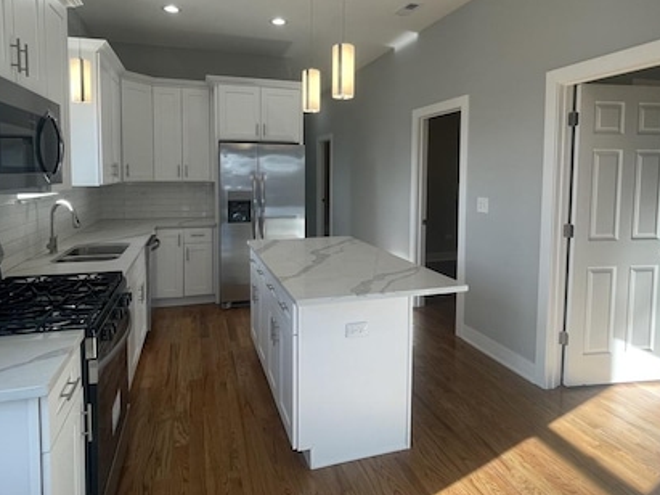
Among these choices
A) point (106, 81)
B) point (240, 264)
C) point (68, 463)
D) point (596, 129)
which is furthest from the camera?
point (240, 264)

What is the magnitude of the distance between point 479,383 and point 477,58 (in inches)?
97.8

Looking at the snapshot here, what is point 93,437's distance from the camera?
1.56 meters

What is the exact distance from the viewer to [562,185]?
271 cm

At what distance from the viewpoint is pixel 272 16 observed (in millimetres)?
3567

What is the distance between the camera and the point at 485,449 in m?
2.35

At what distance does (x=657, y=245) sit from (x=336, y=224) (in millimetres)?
4639

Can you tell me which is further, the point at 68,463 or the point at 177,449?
the point at 177,449

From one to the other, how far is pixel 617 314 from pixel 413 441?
1.69 m

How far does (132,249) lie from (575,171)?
121 inches

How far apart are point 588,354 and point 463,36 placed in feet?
8.60

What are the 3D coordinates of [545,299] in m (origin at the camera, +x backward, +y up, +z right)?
(-2.86, -0.32, 1.43)

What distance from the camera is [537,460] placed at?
2.28 meters

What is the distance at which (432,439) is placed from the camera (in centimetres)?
242

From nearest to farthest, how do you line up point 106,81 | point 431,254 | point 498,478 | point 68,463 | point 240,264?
point 68,463 → point 498,478 → point 106,81 → point 240,264 → point 431,254

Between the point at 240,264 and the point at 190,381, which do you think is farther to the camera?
the point at 240,264

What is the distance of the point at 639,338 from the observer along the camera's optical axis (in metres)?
2.99

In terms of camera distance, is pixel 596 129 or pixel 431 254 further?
pixel 431 254

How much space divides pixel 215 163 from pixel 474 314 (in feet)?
9.41

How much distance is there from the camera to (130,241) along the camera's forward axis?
126 inches

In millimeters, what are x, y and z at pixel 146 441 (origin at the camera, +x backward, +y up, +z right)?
(-2318, -1008, -980)

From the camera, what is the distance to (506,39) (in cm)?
293

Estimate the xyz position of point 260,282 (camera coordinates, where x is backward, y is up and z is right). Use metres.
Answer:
(-2.91, -0.22, -0.49)
